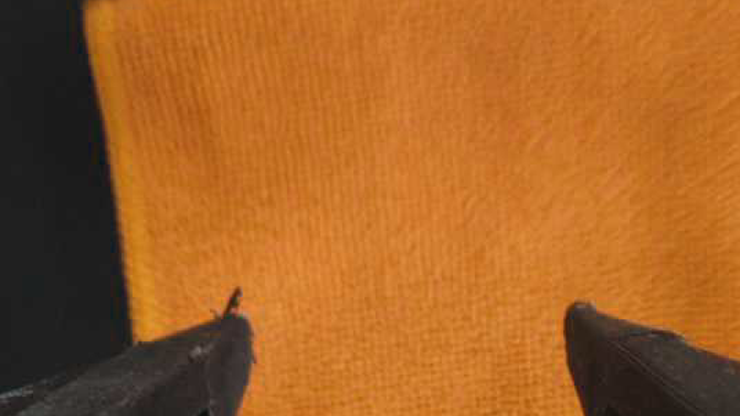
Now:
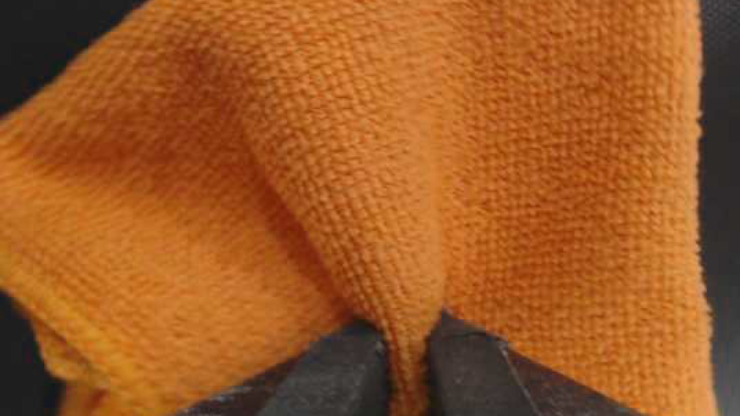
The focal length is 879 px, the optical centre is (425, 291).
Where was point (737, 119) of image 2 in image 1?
out of view
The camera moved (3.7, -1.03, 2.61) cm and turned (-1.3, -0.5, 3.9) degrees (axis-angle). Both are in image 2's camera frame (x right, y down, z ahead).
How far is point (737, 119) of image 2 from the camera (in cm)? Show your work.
Match in image 1: out of view, so can't triangulate
Depth ≈ 16.9 cm
